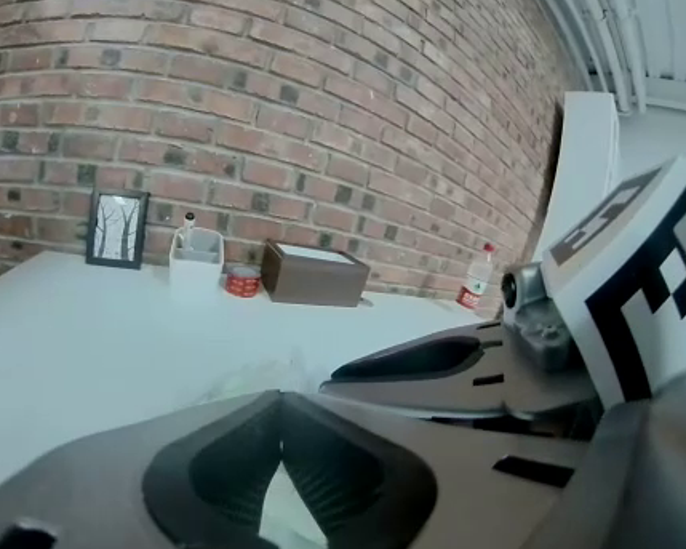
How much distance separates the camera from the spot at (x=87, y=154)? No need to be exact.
approximately 10 in

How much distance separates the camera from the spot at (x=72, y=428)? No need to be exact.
approximately 4 in

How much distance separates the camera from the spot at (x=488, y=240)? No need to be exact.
approximately 38 in

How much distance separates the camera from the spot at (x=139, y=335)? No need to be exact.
approximately 9 in

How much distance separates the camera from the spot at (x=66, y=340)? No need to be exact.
approximately 6 in

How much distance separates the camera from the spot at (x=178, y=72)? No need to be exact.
approximately 12 in

